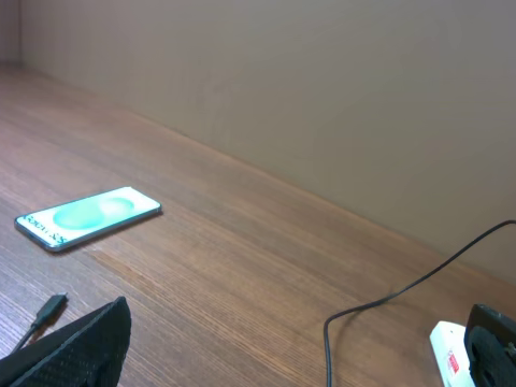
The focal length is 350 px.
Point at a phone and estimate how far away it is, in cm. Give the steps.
Pixel: (88, 218)
Edge pixels: (29, 237), (156, 201)
Apparent size = sqrt((156 - 29)^2 + (237 - 201)^2) = 132 px
Real size ≈ 14.6 cm
Distance from the camera = focal length * real size / apparent size = 350 * 14.6 / 132 = 38.7 cm
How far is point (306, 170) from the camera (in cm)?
66.4
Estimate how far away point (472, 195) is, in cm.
56.4
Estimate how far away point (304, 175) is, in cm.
66.9
